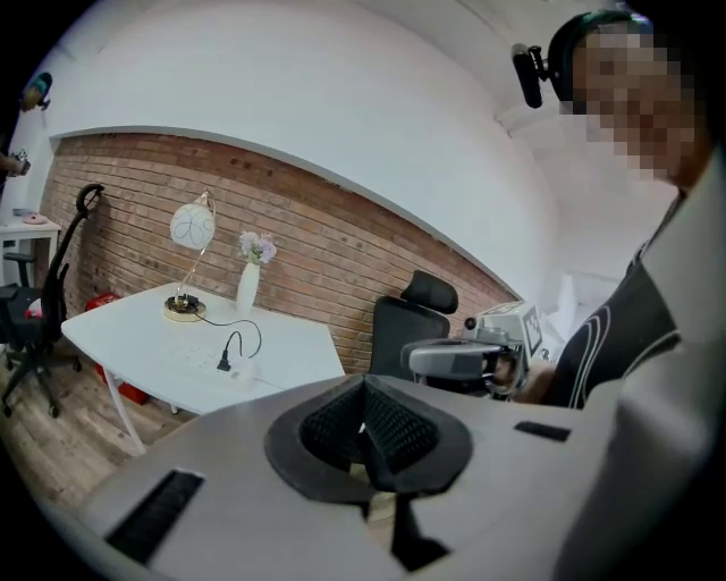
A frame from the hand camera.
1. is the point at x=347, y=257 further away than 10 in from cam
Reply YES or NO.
YES
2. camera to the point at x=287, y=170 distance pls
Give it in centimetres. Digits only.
68.0
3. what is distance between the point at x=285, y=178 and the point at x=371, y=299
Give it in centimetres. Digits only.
76.1
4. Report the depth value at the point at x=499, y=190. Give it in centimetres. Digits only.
98.6
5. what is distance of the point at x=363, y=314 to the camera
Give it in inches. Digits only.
37.9
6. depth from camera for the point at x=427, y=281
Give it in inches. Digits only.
33.8
